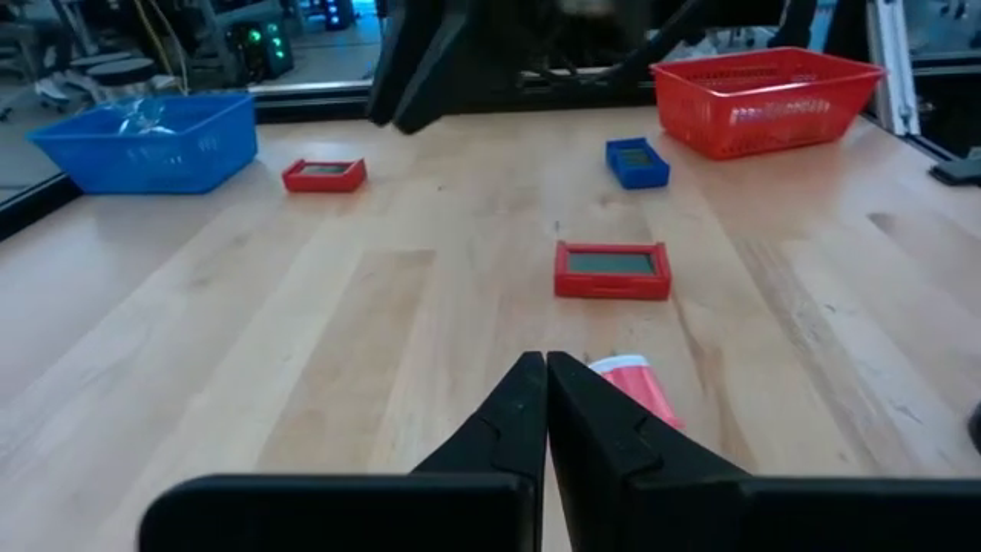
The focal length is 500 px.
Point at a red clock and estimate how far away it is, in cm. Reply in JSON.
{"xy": [601, 270], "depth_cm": 27.4}
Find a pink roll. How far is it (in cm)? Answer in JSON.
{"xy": [624, 370], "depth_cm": 19.0}
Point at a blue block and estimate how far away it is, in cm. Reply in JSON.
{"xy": [641, 170], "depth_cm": 36.8}
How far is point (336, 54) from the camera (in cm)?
468.2
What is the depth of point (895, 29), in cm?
43.8
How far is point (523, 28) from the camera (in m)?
0.229
